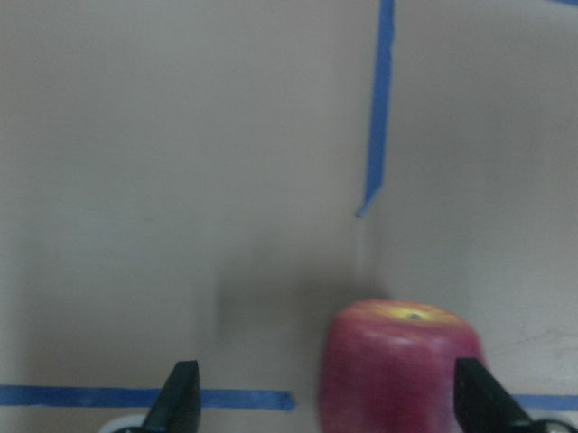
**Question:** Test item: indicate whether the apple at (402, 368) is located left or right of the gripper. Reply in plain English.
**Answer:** Right, no doubt.

